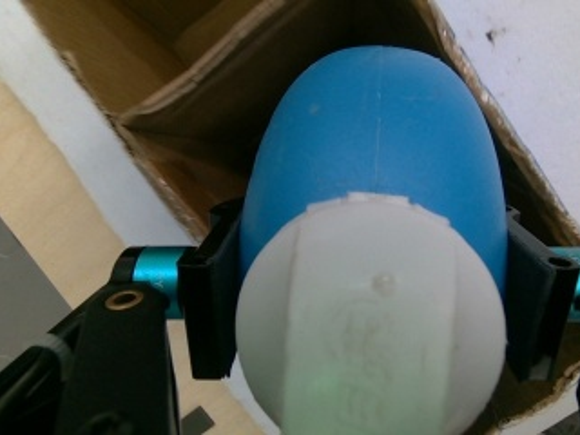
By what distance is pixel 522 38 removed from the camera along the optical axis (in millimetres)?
251

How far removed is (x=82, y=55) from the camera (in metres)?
0.14

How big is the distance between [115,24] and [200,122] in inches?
3.25

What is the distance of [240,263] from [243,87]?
0.294ft

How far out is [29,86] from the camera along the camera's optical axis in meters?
0.32

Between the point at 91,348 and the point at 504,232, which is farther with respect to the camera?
the point at 504,232

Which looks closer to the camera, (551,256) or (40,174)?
(551,256)

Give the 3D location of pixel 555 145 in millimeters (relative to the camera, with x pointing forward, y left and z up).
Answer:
(254, -182, 49)

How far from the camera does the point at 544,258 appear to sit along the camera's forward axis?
0.241 feet

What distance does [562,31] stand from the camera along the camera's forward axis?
246 millimetres

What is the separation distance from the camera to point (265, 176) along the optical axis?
8.6 cm

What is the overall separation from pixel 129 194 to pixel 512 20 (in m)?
0.30

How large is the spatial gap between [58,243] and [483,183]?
34.8 cm

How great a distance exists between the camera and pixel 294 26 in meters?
0.13

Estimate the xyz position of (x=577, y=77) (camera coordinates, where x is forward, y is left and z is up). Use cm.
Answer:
(24.7, -19.4, 9.5)

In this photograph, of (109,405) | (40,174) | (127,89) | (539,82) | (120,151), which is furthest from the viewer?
(40,174)

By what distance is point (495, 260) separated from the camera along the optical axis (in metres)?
0.08

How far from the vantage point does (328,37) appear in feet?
0.49

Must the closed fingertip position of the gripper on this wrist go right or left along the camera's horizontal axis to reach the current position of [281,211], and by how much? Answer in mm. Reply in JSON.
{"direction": "left", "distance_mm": 21}

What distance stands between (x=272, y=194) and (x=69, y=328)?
4.4cm

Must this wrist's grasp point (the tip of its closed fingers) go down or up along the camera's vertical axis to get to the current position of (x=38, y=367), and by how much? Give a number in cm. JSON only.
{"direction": "down", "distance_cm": 1.7}

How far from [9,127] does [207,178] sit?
26.7cm

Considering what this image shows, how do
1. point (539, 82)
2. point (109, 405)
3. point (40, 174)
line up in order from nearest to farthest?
point (109, 405)
point (539, 82)
point (40, 174)

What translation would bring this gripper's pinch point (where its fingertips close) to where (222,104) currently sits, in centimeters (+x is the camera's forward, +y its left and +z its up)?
(4.3, 4.6, 5.1)

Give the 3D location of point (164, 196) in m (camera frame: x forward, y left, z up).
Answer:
(0.121, 0.037, 0.006)

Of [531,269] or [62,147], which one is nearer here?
[531,269]

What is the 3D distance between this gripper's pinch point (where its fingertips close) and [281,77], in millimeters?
88
